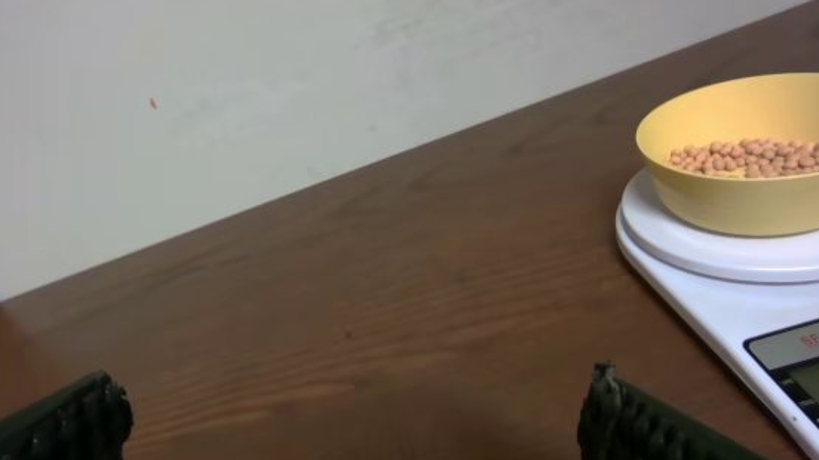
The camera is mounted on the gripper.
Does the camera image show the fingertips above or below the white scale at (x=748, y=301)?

below

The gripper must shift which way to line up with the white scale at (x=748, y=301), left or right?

right

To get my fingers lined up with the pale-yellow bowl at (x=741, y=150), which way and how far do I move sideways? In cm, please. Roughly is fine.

right by 24 centimetres

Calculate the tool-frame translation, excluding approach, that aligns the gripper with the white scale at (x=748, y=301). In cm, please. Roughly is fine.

right by 20 centimetres, down by 6 centimetres

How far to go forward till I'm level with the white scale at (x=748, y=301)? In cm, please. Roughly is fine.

13 centimetres

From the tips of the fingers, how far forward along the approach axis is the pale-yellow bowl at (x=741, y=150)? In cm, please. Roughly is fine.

22 centimetres

